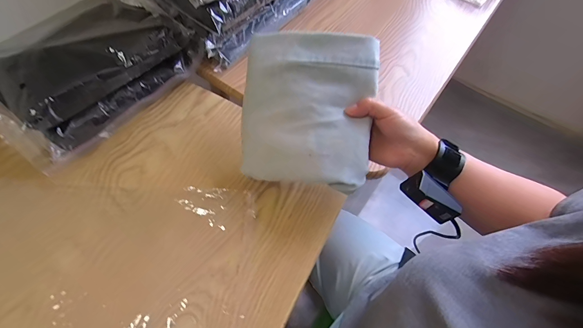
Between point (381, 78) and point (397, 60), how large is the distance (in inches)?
2.65

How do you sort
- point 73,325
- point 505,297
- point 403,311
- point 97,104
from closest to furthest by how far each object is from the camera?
point 505,297, point 403,311, point 73,325, point 97,104

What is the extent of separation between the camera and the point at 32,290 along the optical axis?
0.343 metres

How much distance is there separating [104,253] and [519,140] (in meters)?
1.688

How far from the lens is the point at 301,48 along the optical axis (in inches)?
14.06

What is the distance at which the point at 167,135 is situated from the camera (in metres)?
0.455

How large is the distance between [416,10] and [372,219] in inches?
31.76

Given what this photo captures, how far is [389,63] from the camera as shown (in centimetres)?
54.2

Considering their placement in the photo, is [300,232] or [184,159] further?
[184,159]

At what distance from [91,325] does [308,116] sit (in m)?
0.346

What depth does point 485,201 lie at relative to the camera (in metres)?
0.362

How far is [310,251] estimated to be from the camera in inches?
14.99

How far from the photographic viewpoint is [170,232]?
1.261ft

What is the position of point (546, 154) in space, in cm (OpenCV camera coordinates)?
(121.6, -4.4, 138.6)

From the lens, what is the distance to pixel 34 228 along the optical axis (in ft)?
1.225

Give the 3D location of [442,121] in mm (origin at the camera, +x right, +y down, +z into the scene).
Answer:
(765, -214, 1469)

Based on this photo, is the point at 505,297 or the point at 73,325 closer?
the point at 505,297

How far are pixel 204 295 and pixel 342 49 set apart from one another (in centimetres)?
33.9

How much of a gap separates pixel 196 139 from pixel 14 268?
0.883ft

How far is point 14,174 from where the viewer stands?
1.335 feet

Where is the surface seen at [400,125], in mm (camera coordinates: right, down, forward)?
(128, -45, 340)

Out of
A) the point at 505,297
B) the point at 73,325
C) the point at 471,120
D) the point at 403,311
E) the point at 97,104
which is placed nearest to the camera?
the point at 505,297
